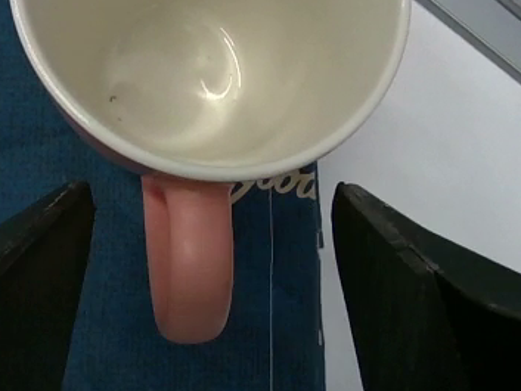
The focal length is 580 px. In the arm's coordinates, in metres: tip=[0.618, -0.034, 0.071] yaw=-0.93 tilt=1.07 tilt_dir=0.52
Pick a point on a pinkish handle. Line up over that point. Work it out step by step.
Pinkish handle: pixel (189, 229)
Where the gripper would land: (209, 194)
Offset right in the image ≈ -0.009 m
Offset up in the image ≈ -0.009 m
Image right, in the arm's axes = (cos(yaw), sin(yaw)) = (cos(-0.93), sin(-0.93)) = (0.598, -0.802)
Image up, in the arm's axes = (-sin(yaw), cos(yaw)) = (0.802, 0.598)
Move = offset right · image right + offset up · image up = -0.009 · (0.598, -0.802) + (-0.009) · (0.802, 0.598) = (-0.013, 0.002) m
Goal = tip + move = (0.618, -0.034) + (-0.013, 0.002) = (0.605, -0.032) m
Length of the move = √((-0.013)² + 0.002²) = 0.013 m
Lined up before moving (within 0.02 m)? 0.013 < 0.02, so yes
